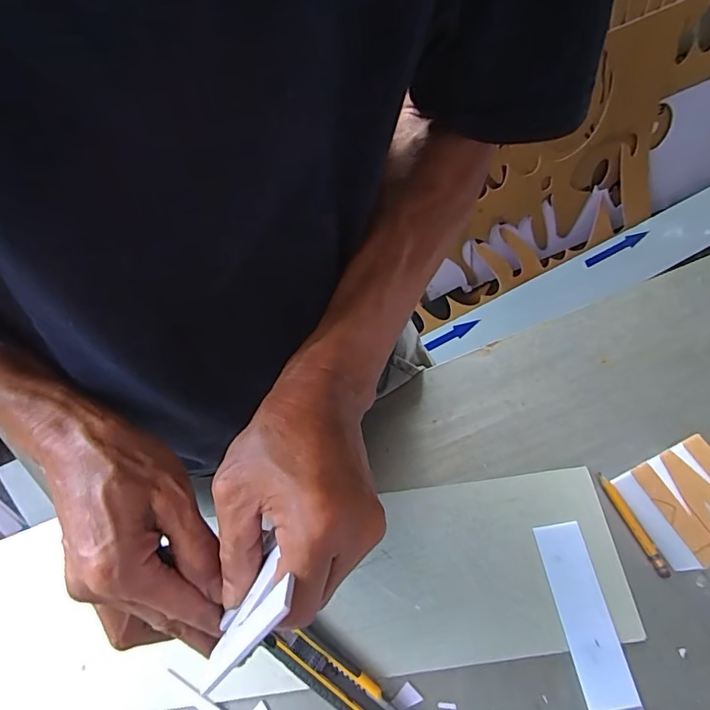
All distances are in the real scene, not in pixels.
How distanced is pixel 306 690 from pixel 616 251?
1.42 meters

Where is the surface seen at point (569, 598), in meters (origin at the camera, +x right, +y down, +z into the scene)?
(0.172, 0.196, 0.397)

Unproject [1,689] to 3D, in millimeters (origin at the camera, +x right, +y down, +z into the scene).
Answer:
(-283, 268, 388)

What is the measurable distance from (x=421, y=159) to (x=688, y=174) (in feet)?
4.87

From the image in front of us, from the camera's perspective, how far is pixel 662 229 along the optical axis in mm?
1443

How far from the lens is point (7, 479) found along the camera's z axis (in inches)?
45.63

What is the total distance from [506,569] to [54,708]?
37.3cm

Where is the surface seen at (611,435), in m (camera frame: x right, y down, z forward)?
(0.236, 0.075, 0.460)

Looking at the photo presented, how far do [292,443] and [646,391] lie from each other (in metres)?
0.39

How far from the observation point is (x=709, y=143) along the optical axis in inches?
55.39

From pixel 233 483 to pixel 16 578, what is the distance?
32.6 cm

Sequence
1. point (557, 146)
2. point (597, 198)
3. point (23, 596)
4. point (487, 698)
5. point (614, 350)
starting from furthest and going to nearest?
point (597, 198), point (557, 146), point (614, 350), point (23, 596), point (487, 698)

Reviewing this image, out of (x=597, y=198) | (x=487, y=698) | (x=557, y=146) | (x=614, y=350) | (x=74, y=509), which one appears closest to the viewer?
(x=74, y=509)

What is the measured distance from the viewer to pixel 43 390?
260 millimetres

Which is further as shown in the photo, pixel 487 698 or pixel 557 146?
pixel 557 146

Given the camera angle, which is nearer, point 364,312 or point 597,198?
point 364,312

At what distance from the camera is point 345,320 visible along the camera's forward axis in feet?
0.90

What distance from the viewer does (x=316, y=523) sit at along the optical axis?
20.7cm

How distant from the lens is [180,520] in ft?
0.83

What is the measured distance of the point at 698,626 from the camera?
0.39m

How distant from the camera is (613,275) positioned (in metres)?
1.41

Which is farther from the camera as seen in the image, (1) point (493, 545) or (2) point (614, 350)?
(2) point (614, 350)

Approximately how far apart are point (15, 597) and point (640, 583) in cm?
52.6
